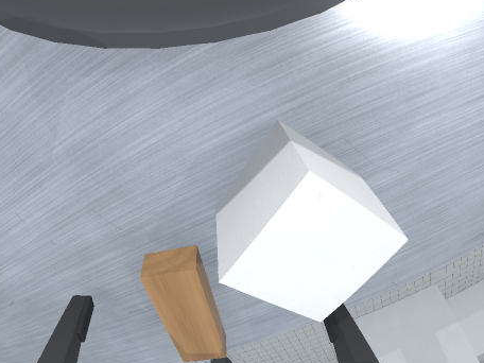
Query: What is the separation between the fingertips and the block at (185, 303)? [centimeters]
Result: It's 1.2 centimeters.
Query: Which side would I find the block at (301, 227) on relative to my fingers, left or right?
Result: Looks like right.
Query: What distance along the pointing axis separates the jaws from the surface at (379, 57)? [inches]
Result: The surface at (379, 57) is 0.2 inches ahead.
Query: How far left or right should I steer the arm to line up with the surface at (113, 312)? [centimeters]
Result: About 4.3 centimeters to the left, I think.
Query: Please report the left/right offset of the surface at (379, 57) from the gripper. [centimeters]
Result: From here, 5.0 centimeters to the right.
